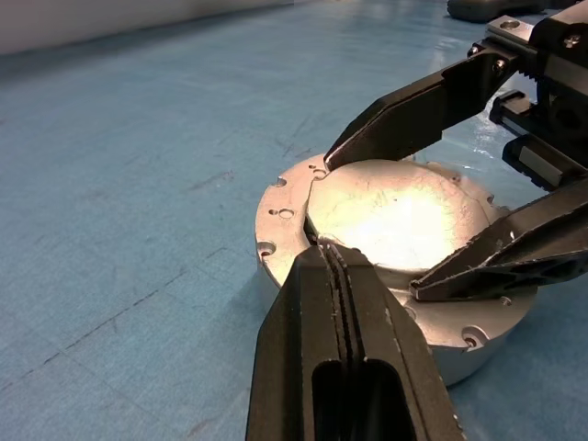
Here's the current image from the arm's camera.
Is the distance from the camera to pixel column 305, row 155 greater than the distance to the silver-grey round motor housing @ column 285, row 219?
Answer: Yep
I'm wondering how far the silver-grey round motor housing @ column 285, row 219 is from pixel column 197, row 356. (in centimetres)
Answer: 5.7 cm
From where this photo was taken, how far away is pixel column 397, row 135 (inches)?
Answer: 5.5 in
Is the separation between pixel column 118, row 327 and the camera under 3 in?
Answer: Nope
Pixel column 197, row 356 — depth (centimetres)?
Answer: 12.5 cm
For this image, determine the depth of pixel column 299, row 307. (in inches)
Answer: 2.7 in
